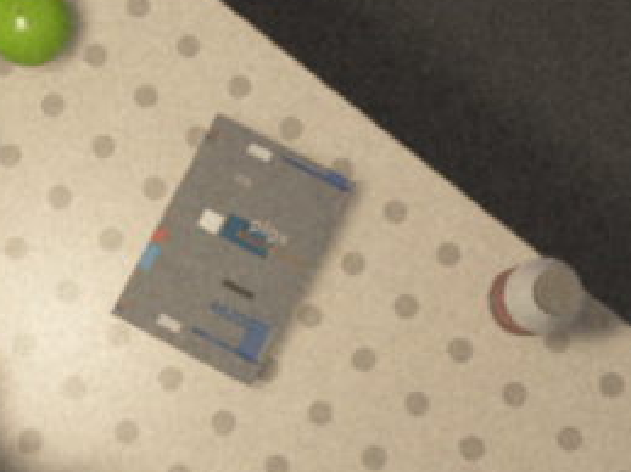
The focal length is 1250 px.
Estimate, in the real 3D scene, the distance from the spot at pixel 181,232 to the spot at pixel 10,419. Answer in inches. Roughly is fine.
8 inches
Estimate the distance from the camera to the book at 232,249. Answer in inches. Roughly is fine.
37 inches
Say which is nearer to the lens: the spot at pixel 227,222 or the spot at pixel 298,27.
the spot at pixel 227,222
What is the distance between the camera and the spot at pixel 308,222? Answer in inches. Roughly is fine.
37 inches
Work out how far the spot at pixel 218,341 is from the camera's viewpoint. Answer in inches. Roughly is fine.
37 inches
